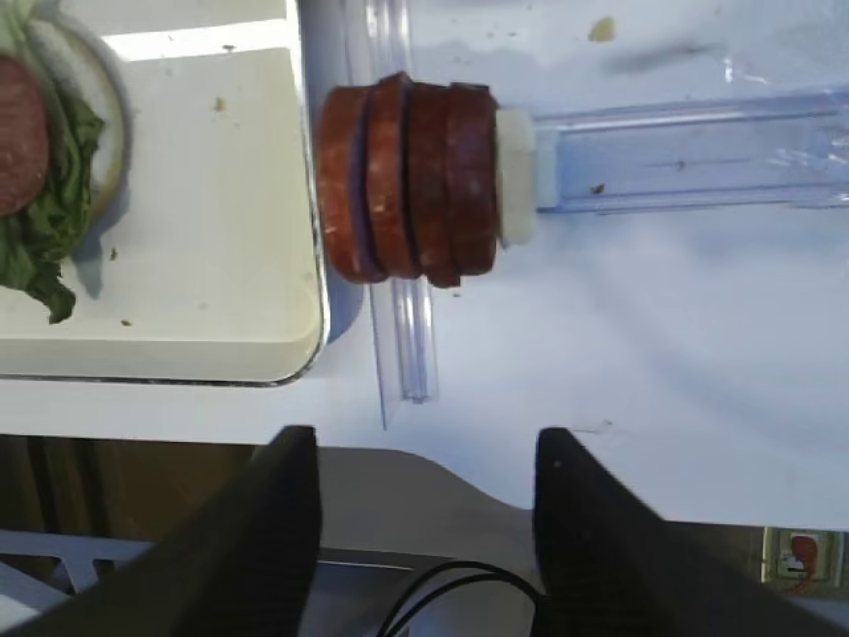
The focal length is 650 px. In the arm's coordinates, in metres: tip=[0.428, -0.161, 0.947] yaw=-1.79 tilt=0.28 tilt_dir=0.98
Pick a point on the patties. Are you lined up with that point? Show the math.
Patties: pixel (405, 179)
Spot straight below the gripper: (516, 272)
Gap right in the picture ≈ -0.026 m
Gap up in the picture ≈ 0.040 m
Picture right, in the arm's axes = (cos(yaw), sin(yaw)) = (cos(-1.79), sin(-1.79)) = (-0.217, -0.976)
Picture up, in the arm's axes = (-sin(yaw), cos(yaw)) = (0.976, -0.217)
Move = gap right * picture right + gap up * picture up = -0.026 * (-0.217, -0.976) + 0.040 * (0.976, -0.217) = (0.045, 0.017) m
Goal = tip + move = (0.428, -0.161) + (0.045, 0.017) = (0.473, -0.144) m
Length of the move = sqrt(0.045^2 + 0.017^2) = 0.048 m
Lined up (within 0.02 m)? 0.048 >= 0.02, so no
